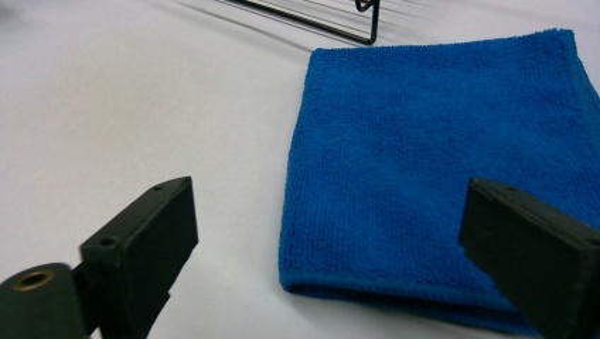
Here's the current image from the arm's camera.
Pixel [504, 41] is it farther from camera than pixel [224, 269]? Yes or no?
yes
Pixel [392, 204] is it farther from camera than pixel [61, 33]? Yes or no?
no
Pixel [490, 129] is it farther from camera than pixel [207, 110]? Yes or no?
no
